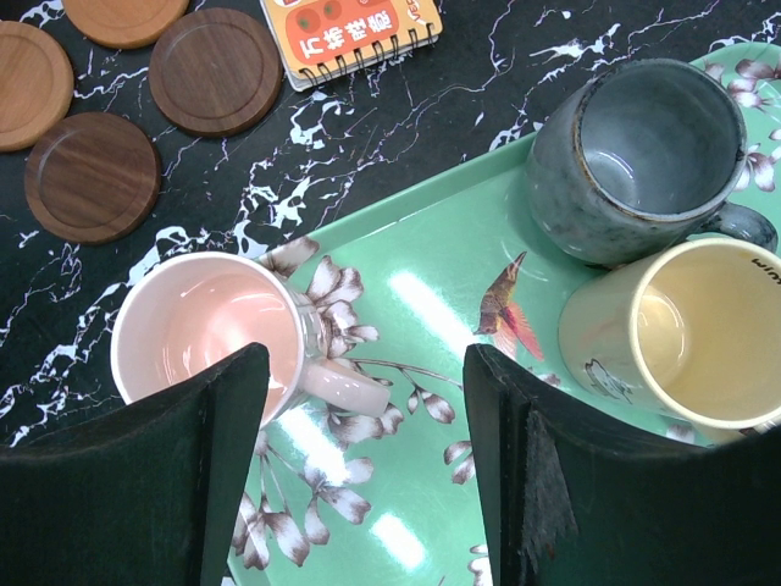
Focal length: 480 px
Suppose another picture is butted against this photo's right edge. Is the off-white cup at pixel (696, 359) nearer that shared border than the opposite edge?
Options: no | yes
yes
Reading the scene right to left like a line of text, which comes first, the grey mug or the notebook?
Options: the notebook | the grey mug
the grey mug
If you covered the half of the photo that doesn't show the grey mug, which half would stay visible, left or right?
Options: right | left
right
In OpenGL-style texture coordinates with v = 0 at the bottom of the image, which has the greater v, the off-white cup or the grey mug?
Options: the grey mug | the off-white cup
the grey mug
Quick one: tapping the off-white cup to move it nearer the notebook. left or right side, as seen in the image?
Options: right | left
right
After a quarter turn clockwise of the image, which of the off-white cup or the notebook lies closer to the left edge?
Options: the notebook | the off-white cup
the off-white cup
